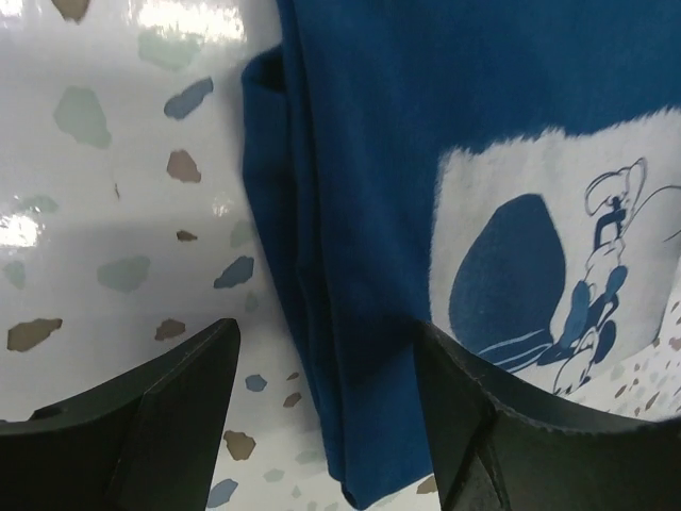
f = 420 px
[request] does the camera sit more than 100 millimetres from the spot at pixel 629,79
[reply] yes
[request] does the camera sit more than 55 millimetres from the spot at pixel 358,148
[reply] yes
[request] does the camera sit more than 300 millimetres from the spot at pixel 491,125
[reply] no
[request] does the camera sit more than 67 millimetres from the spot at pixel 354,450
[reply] yes
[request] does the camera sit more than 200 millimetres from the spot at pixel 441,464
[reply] no
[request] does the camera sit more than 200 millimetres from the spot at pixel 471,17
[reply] no
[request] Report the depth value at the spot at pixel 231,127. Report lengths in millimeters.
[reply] about 127 millimetres
